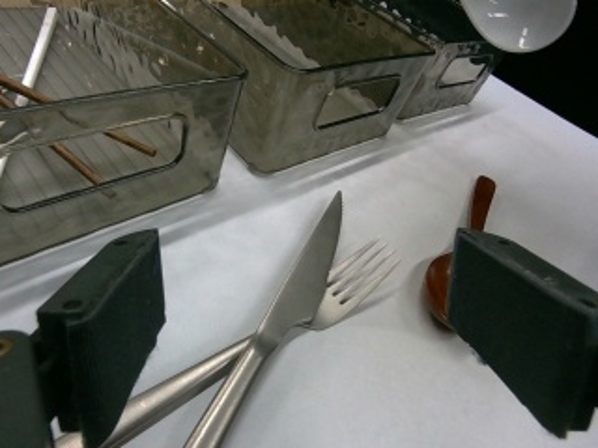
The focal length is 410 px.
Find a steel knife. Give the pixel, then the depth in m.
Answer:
(303,271), 0.208 m

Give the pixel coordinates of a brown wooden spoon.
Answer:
[440,284]

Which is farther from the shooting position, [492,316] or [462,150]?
[462,150]

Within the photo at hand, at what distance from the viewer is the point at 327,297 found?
21.4 centimetres

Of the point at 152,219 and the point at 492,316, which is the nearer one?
the point at 492,316

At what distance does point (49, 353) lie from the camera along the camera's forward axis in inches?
2.47

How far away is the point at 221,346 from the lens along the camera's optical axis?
17.8 cm

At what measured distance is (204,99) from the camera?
18.4cm

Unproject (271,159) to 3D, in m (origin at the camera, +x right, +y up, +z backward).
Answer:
(-0.018, 0.041, -0.258)

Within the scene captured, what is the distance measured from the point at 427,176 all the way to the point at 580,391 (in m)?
0.275

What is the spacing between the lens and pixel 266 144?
0.818 ft

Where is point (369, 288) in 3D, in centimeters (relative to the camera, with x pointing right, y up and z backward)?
(3.9, -3.6, -22.9)

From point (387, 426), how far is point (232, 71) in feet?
0.595

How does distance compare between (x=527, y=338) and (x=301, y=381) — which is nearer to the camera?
(x=527, y=338)

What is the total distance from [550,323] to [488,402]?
0.155 metres

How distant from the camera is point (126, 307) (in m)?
0.076

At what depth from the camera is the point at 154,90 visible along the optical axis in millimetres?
161

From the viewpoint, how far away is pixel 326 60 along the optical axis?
15.20 inches

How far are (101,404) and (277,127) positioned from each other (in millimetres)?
195
